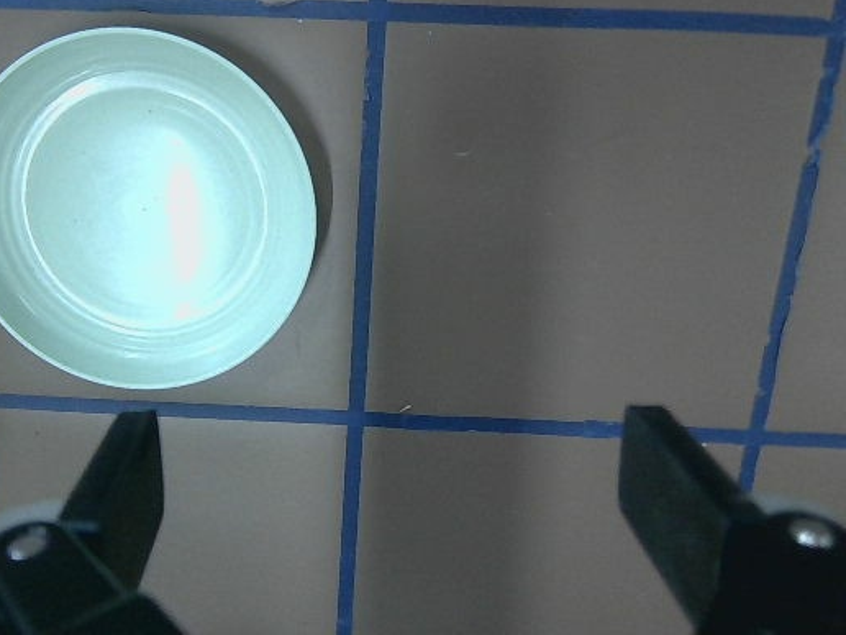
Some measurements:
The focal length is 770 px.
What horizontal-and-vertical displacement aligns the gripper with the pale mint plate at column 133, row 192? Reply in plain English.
5.1 inches left and 0.3 inches up, roughly.
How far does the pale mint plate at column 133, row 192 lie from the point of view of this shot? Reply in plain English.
It's roughly 16.7 inches from the lens.
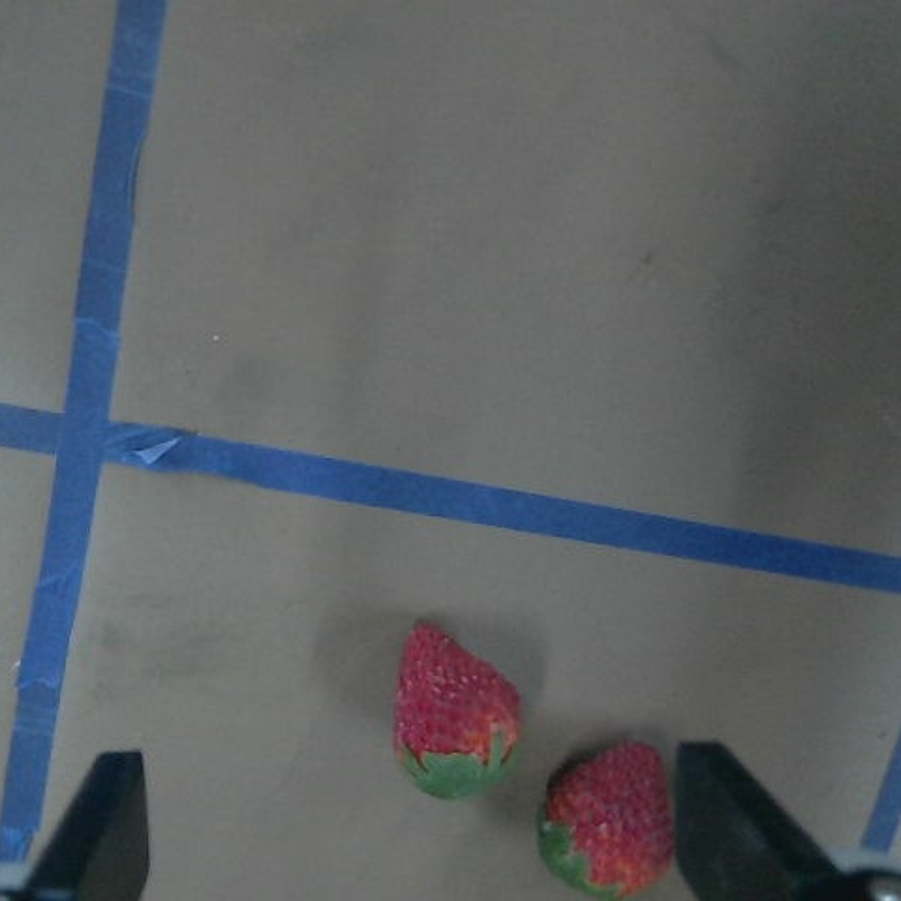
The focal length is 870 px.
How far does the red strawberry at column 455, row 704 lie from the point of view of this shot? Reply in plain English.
It's roughly 7.7 inches from the lens.
